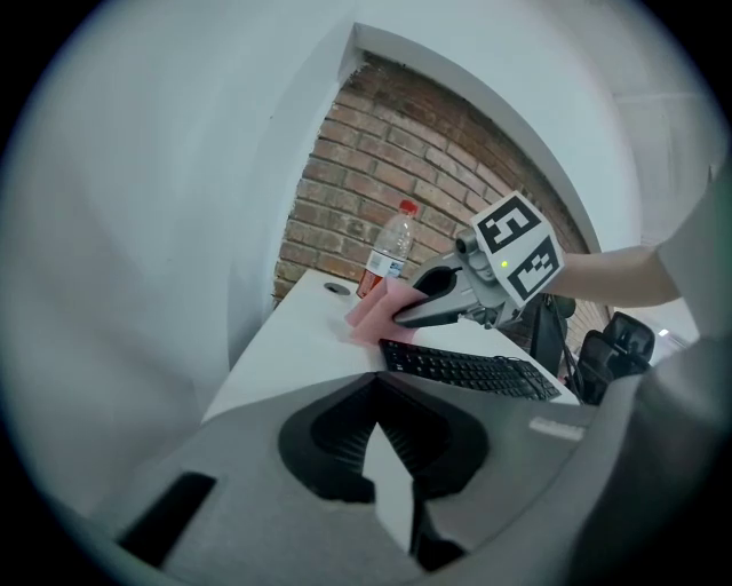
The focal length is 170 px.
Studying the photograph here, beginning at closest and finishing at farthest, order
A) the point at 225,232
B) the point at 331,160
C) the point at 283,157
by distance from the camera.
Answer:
the point at 225,232, the point at 283,157, the point at 331,160

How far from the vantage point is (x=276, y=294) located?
49.0 centimetres

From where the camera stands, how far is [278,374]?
146 mm

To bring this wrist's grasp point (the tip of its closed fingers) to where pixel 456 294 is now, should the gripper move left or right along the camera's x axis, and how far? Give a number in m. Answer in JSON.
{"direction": "right", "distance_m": 0.085}

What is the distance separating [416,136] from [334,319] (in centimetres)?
54.6

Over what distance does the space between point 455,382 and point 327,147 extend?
582mm

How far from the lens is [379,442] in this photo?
118mm

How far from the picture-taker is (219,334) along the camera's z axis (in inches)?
11.37

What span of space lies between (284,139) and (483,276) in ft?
1.405

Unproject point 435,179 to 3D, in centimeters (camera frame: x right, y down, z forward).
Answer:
(19.1, -33.2, 44.6)

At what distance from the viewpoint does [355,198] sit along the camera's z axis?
1.434 ft

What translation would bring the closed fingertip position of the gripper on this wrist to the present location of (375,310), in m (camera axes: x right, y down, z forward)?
(-0.003, -0.029, 0.092)

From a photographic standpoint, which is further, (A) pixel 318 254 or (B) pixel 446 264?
(A) pixel 318 254

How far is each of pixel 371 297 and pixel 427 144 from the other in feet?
1.676

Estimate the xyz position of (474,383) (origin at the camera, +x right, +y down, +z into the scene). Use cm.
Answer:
(14.0, 12.8, 19.8)

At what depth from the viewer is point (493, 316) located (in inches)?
6.90

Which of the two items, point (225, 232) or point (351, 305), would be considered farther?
point (351, 305)

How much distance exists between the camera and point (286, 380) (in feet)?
0.475

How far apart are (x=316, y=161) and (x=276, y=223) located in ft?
0.650

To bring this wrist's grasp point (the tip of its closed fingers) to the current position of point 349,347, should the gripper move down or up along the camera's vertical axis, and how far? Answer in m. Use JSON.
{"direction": "down", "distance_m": 0.026}

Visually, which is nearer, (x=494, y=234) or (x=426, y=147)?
(x=494, y=234)

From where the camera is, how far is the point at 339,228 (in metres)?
0.458

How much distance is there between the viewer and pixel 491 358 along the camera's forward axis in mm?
283

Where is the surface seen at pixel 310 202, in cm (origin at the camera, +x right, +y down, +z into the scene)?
(-16.5, -23.9, 42.2)

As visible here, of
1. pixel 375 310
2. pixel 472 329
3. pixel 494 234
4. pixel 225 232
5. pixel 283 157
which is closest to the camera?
pixel 494 234

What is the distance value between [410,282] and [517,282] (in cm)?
13.1

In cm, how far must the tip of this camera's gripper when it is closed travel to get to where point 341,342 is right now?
13.4
